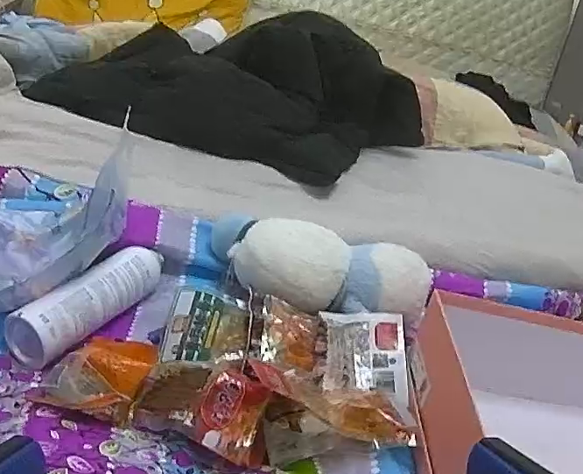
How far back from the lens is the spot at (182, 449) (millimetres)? Roughly 542 millimetres from the viewpoint.
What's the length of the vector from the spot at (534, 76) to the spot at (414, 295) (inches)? Best guess: 69.6 inches.
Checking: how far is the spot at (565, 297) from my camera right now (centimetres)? The spot at (565, 297) sits about 89.0 centimetres away.
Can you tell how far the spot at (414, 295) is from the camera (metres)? Roughly 0.738 metres.
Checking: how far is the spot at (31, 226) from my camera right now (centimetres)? 69.2 centimetres from the camera.
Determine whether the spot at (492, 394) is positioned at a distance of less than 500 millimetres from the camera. no
